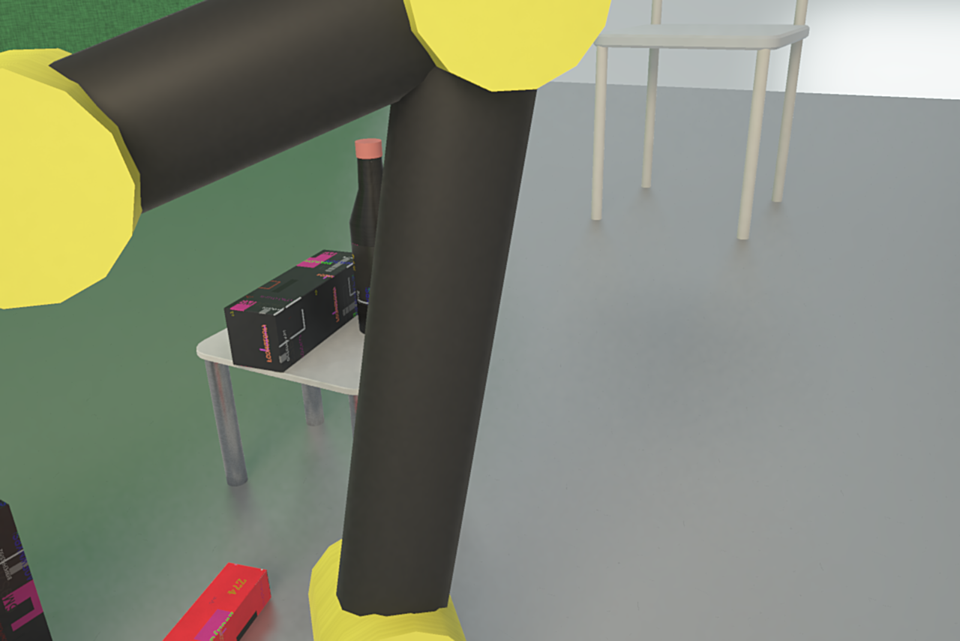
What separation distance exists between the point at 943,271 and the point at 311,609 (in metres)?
1.558

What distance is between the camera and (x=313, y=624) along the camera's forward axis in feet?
1.941

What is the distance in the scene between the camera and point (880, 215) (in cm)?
204.0

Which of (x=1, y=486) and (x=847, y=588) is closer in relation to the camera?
(x=847, y=588)

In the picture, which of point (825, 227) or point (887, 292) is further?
point (825, 227)

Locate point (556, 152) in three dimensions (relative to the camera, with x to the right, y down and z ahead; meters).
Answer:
(0.280, -0.612, 2.863)

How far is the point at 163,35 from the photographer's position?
0.372 meters

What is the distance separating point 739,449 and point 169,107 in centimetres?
89.1

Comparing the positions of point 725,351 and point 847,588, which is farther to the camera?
point 725,351

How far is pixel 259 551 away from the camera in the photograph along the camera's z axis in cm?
89.1

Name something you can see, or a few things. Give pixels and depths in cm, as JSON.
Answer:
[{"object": "box", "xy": [292, 312], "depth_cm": 87.7}]

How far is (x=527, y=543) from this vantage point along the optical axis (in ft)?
2.923

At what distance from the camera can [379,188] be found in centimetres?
90.1

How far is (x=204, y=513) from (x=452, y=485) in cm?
56.5

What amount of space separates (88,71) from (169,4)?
3.779 metres

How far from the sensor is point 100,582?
2.788 feet

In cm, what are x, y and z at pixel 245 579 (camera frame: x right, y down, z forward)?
(-23.7, 26.2, 79.4)

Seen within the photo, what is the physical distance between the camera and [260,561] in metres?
0.874
